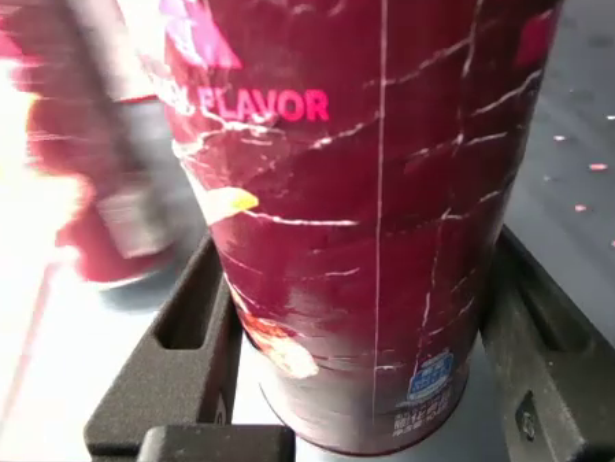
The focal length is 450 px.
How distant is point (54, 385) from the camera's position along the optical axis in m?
0.231

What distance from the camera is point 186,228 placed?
282 mm

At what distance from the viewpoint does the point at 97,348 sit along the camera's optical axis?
0.240m

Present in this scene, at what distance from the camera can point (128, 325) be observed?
24.6 centimetres

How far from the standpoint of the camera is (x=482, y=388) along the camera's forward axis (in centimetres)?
18.7

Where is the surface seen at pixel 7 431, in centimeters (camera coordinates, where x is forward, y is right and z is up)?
(21.8, -14.2, -9.5)

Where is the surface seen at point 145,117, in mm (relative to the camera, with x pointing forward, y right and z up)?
(386, -137, 97)

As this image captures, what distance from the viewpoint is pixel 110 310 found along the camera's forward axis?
0.841 feet

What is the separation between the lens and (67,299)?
268 millimetres

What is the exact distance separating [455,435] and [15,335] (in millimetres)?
239

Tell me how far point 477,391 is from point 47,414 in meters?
0.201

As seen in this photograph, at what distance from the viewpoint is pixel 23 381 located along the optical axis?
23.6cm

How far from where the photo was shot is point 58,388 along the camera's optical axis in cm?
22.9

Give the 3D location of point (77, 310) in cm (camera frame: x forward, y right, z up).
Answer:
(26.1, -13.1, -4.5)
